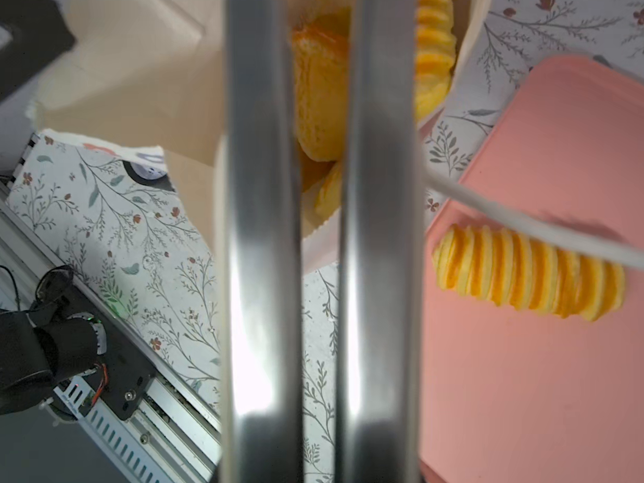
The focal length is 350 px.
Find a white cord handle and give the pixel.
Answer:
(633, 258)

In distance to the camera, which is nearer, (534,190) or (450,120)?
(534,190)

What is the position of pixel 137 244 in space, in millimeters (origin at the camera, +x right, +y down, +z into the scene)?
(-232, 2, 439)

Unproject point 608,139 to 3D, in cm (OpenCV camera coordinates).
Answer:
(25.5, -8.6, 30.6)

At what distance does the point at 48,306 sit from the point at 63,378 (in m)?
0.105

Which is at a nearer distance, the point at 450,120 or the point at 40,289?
the point at 450,120

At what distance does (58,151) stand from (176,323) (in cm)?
28.9

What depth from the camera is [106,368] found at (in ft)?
1.433

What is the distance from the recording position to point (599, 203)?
31.0cm

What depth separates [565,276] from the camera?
0.288m

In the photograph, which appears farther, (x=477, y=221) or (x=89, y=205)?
(x=89, y=205)

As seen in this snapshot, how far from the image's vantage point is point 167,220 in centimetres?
42.8

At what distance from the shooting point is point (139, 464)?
1.424 ft

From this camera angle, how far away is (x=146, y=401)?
17.15 inches

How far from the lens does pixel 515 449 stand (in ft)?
1.095

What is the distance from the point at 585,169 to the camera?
31.1 centimetres

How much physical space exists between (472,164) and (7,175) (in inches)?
26.92

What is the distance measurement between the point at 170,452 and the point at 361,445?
46.2 cm
